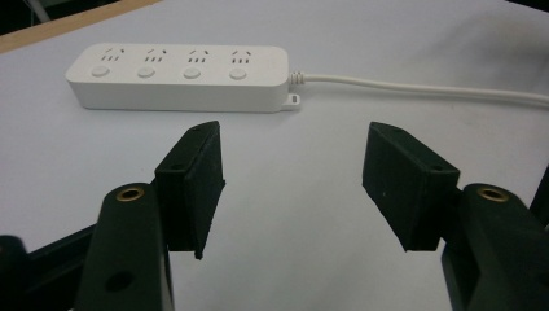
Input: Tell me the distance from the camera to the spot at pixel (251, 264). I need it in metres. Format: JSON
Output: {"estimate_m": 0.174}
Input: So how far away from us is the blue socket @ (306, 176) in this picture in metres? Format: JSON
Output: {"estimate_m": null}
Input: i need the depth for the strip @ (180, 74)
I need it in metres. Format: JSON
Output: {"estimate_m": 0.253}
